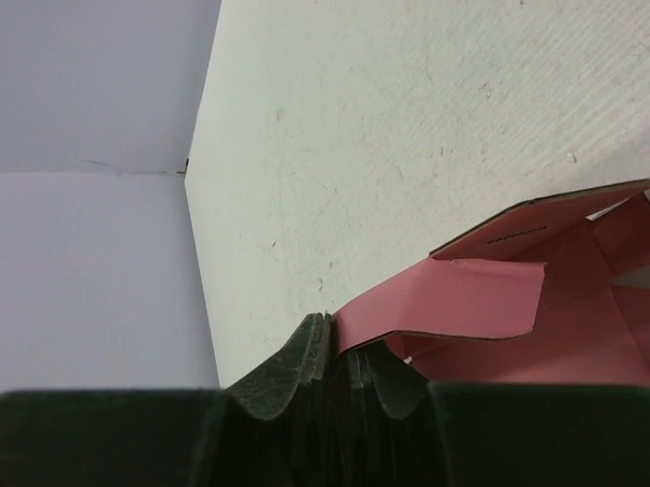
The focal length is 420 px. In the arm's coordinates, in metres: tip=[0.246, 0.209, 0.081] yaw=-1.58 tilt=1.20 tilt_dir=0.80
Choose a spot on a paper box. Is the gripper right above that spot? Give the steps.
Paper box: pixel (517, 301)
Going straight down, the gripper lands at: (498, 284)
Gap right in the picture ≈ 0.064 m
Gap up in the picture ≈ 0.018 m, after correcting for the viewing angle (in raw pixels, the point is below the landing spot)
Picture right, in the arm's axes = (cos(yaw), sin(yaw)) = (cos(-1.58), sin(-1.58)) = (-0.009, -1.000)
Picture up, in the arm's axes = (-sin(yaw), cos(yaw)) = (1.000, -0.009)
Move = gap right × picture right + gap up × picture up = 0.064 × (-0.009, -1.000) + 0.018 × (1.000, -0.009) = (0.017, -0.064) m
New position = tip + move = (0.246, 0.209) + (0.017, -0.064) = (0.263, 0.145) m
Distance to move = √(0.017² + (-0.064)²) = 0.066 m
Lined up (within 0.02 m)? 0.066 ≥ 0.02, so no
